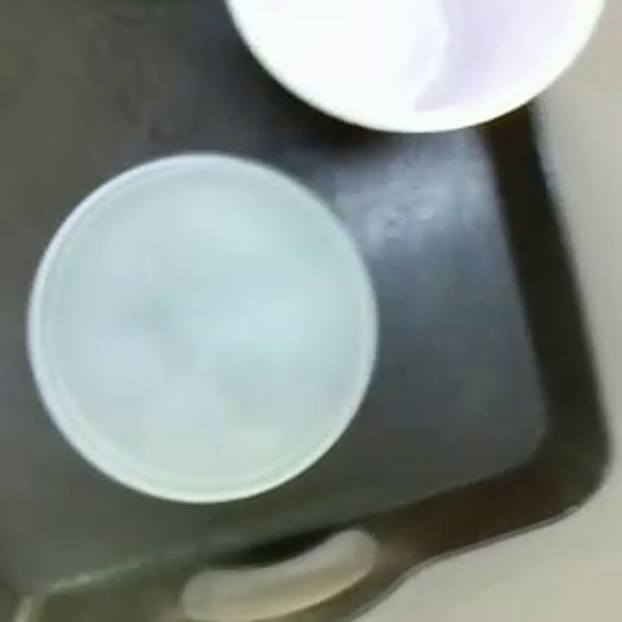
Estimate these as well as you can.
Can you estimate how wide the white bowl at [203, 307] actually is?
13.3 cm
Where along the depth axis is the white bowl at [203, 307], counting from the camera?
29.2 cm
